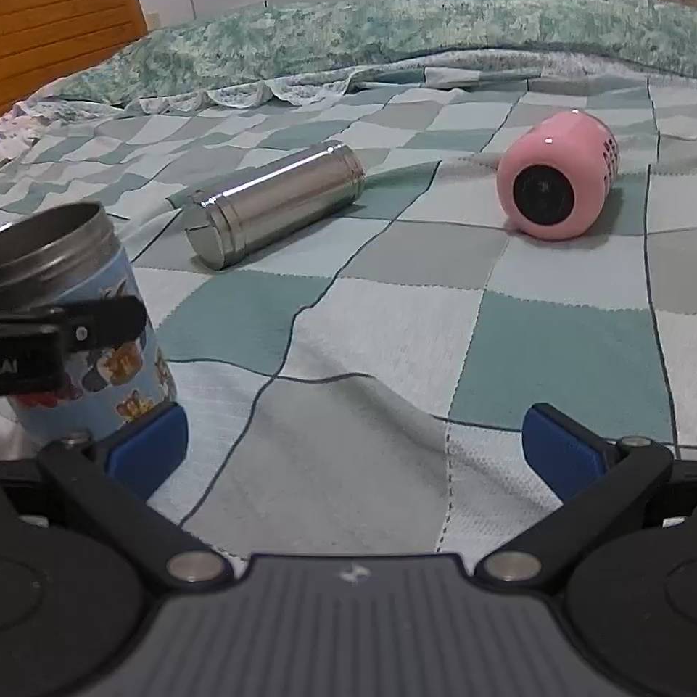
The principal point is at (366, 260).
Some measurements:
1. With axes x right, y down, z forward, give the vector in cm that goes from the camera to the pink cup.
[13.7, -6.3, 34.6]
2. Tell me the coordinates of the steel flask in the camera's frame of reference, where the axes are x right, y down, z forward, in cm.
[-6.4, -5.8, 41.3]
